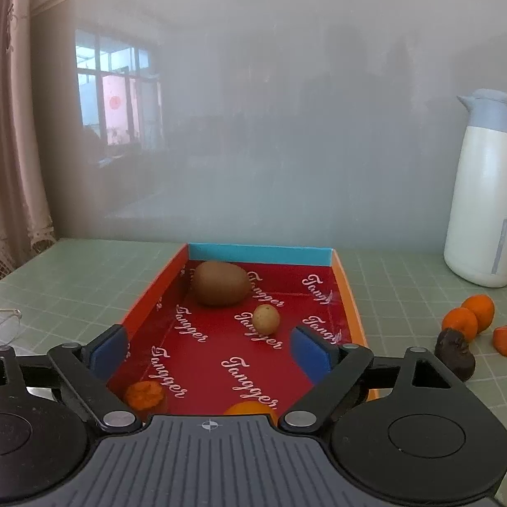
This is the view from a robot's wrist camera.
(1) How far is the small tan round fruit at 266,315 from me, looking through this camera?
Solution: about 0.268 metres
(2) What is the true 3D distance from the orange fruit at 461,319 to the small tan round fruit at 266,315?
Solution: about 0.191 metres
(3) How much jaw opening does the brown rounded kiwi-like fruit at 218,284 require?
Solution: about 0.060 metres
